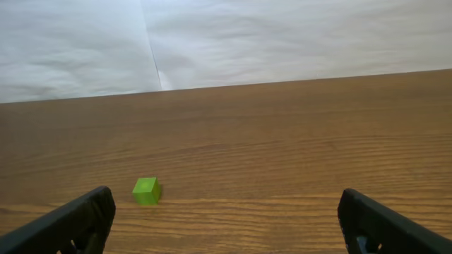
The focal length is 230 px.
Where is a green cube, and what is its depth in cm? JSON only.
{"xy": [146, 190], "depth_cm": 30.6}
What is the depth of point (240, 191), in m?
0.321
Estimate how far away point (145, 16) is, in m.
0.549
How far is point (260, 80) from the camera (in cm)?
62.8
